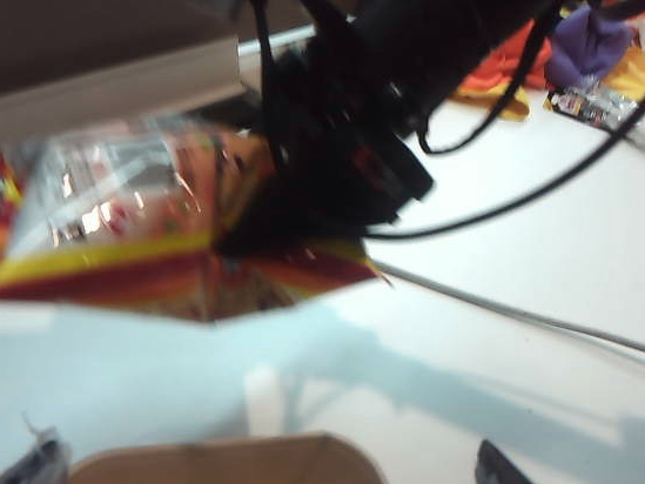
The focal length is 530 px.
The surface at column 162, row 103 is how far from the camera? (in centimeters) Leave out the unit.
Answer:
62.7
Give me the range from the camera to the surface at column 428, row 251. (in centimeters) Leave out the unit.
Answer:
51.9
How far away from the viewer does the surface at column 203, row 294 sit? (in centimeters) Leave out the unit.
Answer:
23.9
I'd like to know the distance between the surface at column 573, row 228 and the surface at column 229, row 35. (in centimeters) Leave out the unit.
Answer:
47.3
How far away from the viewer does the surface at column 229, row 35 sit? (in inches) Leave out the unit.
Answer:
26.8
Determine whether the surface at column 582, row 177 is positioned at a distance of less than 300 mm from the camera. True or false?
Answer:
false
